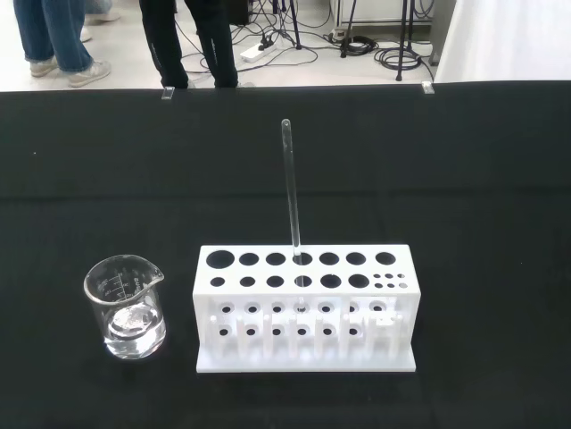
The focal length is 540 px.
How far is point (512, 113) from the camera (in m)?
0.982
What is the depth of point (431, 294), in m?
0.657
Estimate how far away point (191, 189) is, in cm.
81.8
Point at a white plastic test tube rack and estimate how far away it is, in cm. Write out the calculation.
Pixel: (350, 317)
Edges: (194, 308), (417, 308)
Apparent size = 417 - 194 = 223 px
True size ≈ 22.5 cm
Depth = focal length · true size / apparent size = 540 · 22.5 / 223 = 54.5 cm
